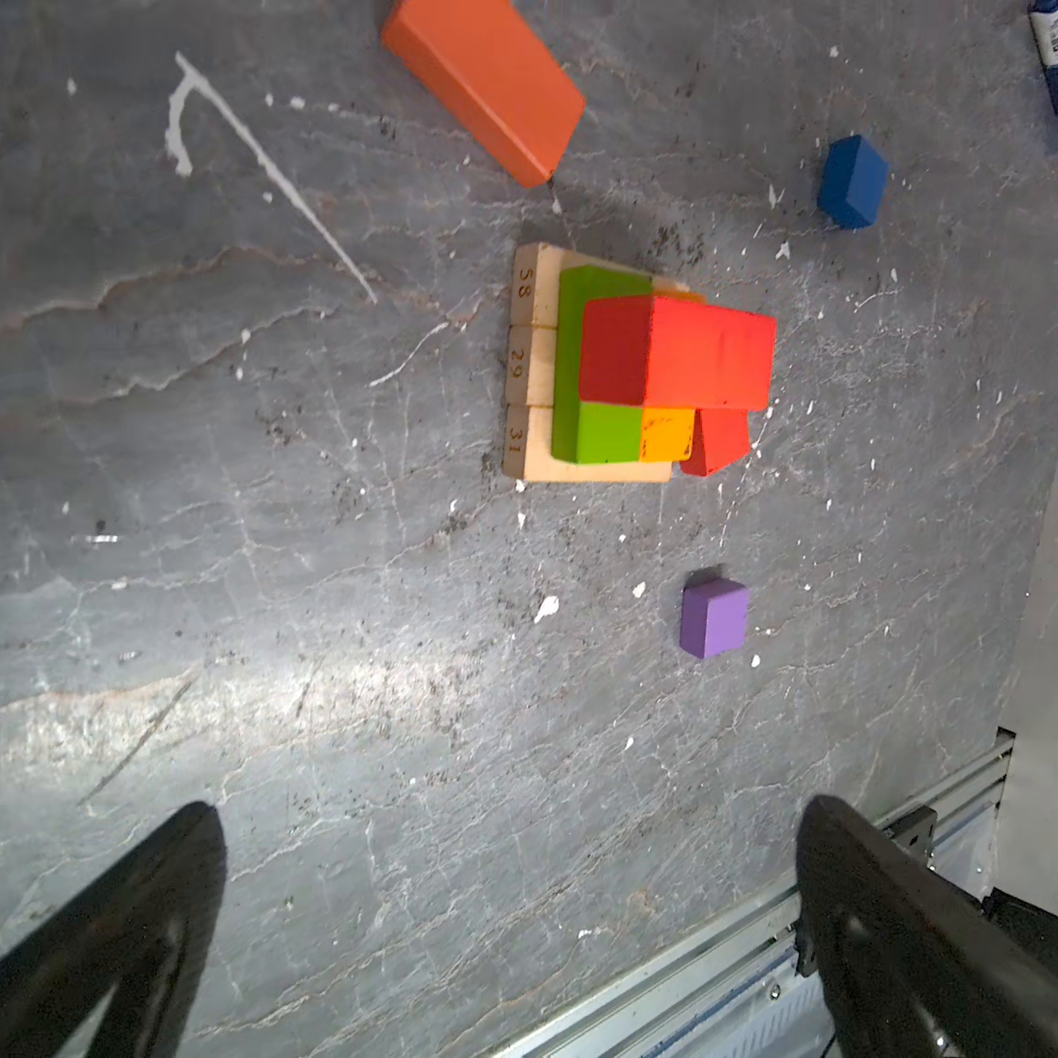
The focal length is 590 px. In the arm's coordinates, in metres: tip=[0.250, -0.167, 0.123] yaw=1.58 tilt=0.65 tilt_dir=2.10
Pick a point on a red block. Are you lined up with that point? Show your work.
Red block: pixel (676, 353)
Spot straight below the gripper: (309, 622)
Offset right in the picture ≈ 0.093 m
Offset up in the picture ≈ 0.077 m
Picture right, in the arm's axes = (cos(yaw), sin(yaw)) = (cos(1.58), sin(1.58)) = (-0.009, 1.000)
Picture up, in the arm's axes = (-sin(yaw), cos(yaw)) = (-1.000, -0.009)
Move = offset right * picture right + offset up * picture up = 0.093 * (-0.009, 1.000) + 0.077 * (-1.000, -0.009) = (-0.078, 0.092) m
New position = tip + move = (0.250, -0.167) + (-0.078, 0.092) = (0.172, -0.075) m
Distance to move = sqrt((-0.078)^2 + 0.092^2) = 0.121 m
Lined up (within 0.02 m)? 0.121 >= 0.02, so no
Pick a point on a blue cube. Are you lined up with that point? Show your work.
Blue cube: pixel (853, 182)
Spot straight below the gripper: (309, 622)
Offset right in the picture ≈ 0.258 m
Offset up in the picture ≈ 0.160 m
Picture right, in the arm's axes = (cos(yaw), sin(yaw)) = (cos(1.58), sin(1.58)) = (-0.009, 1.000)
Picture up, in the arm's axes = (-sin(yaw), cos(yaw)) = (-1.000, -0.009)
Move = offset right * picture right + offset up * picture up = 0.258 * (-0.009, 1.000) + 0.160 * (-1.000, -0.009) = (-0.162, 0.257) m
New position = tip + move = (0.250, -0.167) + (-0.162, 0.257) = (0.088, 0.090) m
Distance to move = sqrt((-0.162)^2 + 0.257^2) = 0.304 m
Lined up (within 0.02 m)? 0.304 >= 0.02, so no
